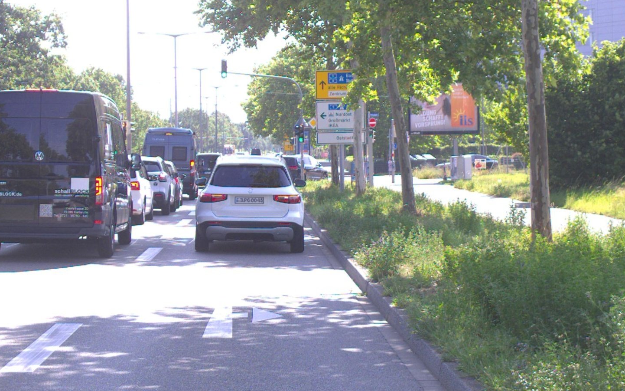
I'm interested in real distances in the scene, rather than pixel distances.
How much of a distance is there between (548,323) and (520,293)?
25.0 inches

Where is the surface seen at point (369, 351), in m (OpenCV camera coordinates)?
(0.46, 1.26, 12.17)

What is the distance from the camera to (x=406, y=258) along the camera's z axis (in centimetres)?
1769

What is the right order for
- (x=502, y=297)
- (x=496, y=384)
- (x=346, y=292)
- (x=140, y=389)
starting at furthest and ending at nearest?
(x=346, y=292) > (x=502, y=297) > (x=140, y=389) > (x=496, y=384)

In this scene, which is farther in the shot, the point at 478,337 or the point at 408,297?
the point at 408,297

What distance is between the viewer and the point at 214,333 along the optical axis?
1314 centimetres

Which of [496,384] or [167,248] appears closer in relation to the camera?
[496,384]

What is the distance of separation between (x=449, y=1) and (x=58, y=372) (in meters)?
21.7

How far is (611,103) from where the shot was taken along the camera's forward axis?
1918 inches

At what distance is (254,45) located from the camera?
6160 centimetres

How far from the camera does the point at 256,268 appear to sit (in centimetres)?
2124

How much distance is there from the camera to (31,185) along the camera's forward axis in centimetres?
2170

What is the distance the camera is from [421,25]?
30.4m

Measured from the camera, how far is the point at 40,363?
1118 cm

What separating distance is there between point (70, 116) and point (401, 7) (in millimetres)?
12704

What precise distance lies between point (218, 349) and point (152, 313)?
2.76 meters

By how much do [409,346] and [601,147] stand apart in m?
37.7

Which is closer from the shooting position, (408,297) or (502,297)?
(502,297)

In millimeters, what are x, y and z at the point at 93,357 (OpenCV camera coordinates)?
(-1706, 1251, 11537)

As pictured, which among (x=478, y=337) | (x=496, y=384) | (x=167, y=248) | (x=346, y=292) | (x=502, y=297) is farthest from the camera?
(x=167, y=248)

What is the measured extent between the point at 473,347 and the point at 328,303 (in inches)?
225

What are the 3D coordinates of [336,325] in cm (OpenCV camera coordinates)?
(22, 122, 1408)

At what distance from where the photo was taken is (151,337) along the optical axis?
1282 cm
